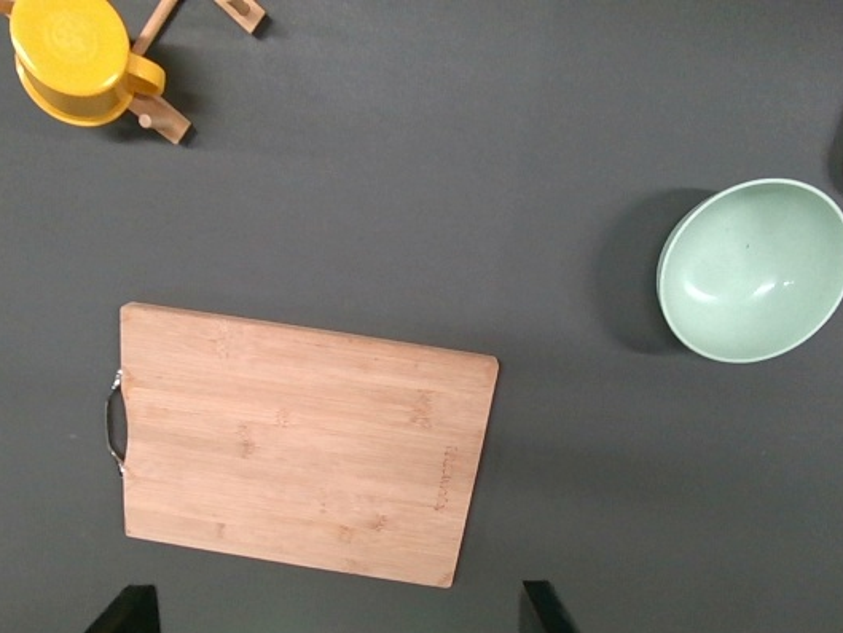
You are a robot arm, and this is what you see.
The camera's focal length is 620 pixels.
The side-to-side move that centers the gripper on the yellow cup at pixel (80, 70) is 17.9 cm to the left.
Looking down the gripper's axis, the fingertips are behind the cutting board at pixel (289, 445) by 40.0 cm.
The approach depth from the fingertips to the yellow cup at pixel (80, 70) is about 24.3 cm.
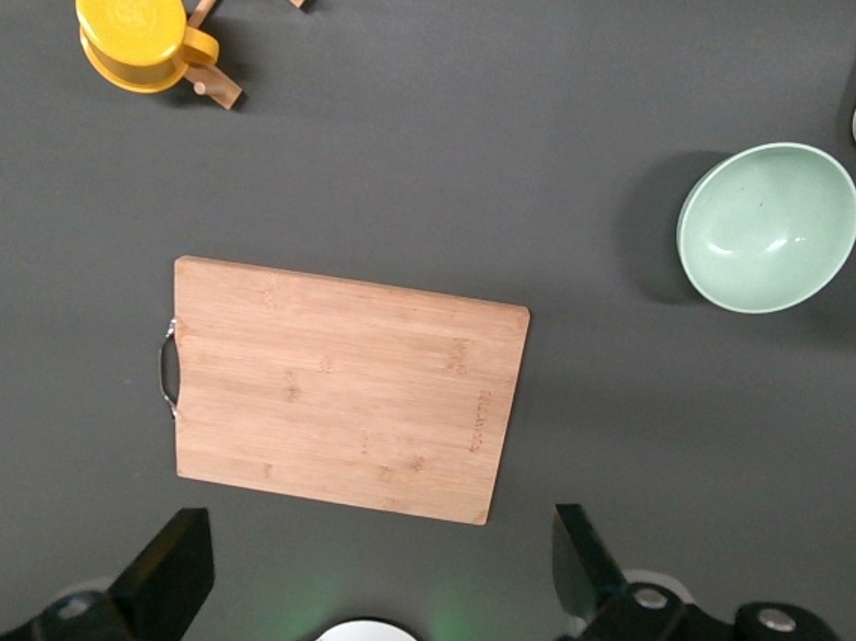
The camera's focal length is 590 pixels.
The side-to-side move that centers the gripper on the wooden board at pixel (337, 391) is 7.2 cm to the left.
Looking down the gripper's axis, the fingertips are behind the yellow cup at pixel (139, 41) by 25.0 cm.
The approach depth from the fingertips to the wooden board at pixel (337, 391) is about 40.1 cm.
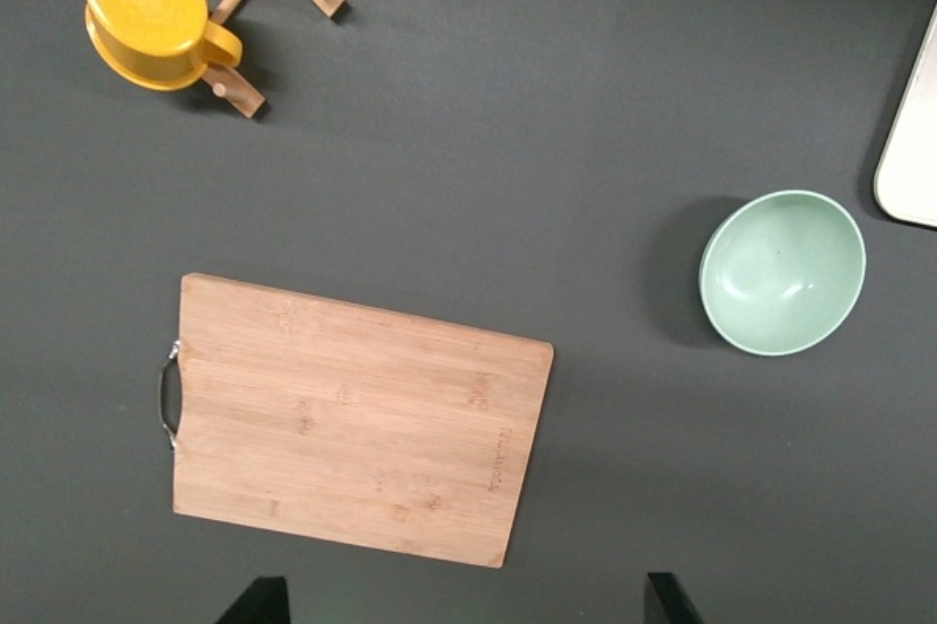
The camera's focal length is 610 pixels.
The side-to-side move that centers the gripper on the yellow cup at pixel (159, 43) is 21.3 cm to the left.
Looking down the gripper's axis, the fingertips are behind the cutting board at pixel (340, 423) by 40.2 cm.
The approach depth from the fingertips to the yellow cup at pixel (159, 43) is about 24.6 cm.
